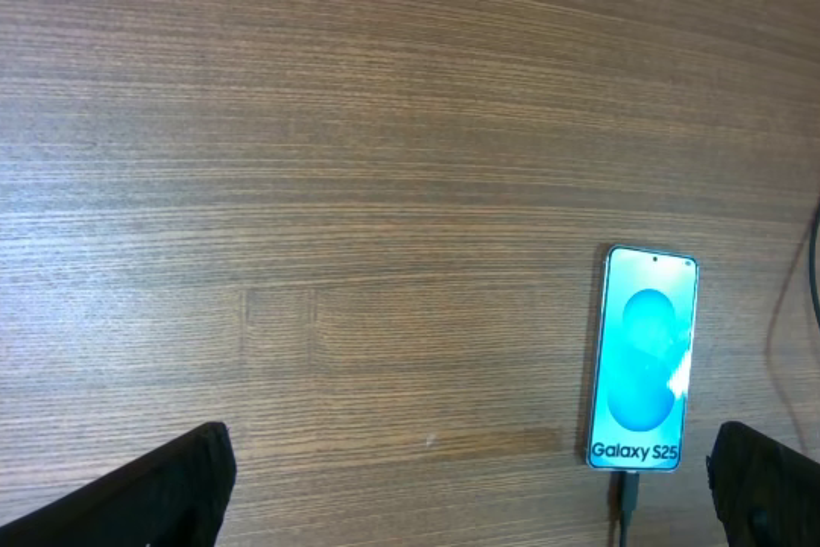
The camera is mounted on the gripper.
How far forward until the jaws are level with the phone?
Around 195 mm.
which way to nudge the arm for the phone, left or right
Right.
